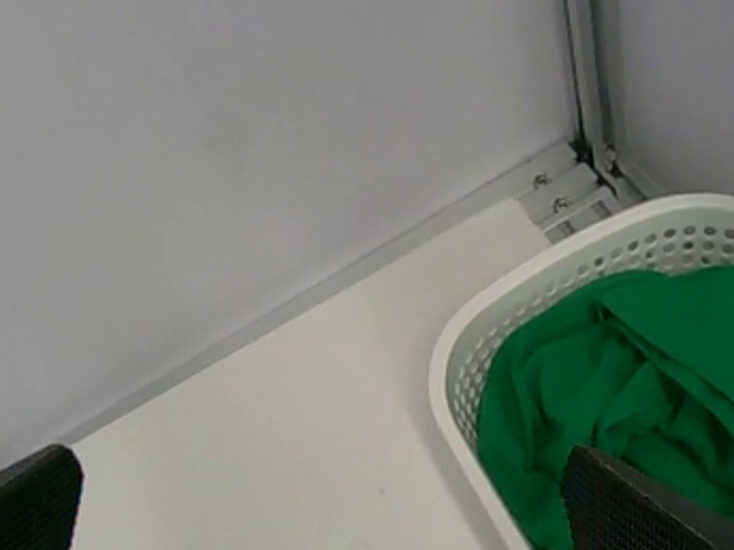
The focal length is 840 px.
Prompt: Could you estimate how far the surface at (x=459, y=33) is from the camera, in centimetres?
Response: 57.7 cm

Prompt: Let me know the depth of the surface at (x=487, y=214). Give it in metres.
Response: 0.666 m

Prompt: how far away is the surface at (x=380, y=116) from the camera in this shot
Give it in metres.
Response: 0.596 m

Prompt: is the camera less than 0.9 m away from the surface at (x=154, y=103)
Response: Yep

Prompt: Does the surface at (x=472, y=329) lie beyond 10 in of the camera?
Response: Yep

